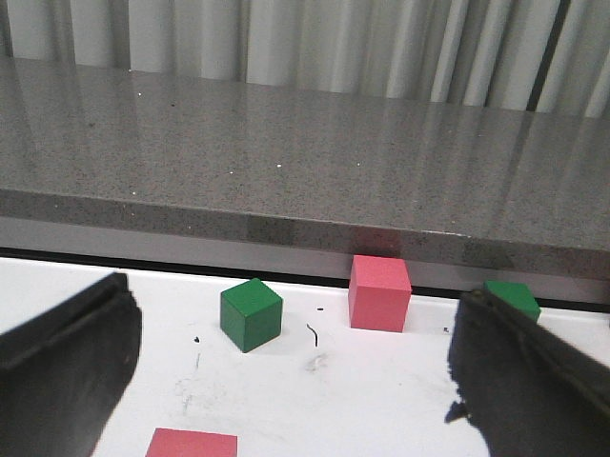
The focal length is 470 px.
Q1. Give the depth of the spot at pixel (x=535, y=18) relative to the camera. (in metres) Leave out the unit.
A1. 1.006

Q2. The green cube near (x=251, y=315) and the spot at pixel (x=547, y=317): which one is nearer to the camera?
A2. green cube near (x=251, y=315)

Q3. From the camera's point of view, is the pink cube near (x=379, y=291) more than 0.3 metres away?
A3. yes

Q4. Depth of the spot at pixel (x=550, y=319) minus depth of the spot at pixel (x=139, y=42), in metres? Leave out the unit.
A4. -0.495

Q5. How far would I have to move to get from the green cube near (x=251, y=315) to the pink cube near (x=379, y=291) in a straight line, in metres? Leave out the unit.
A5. 0.140

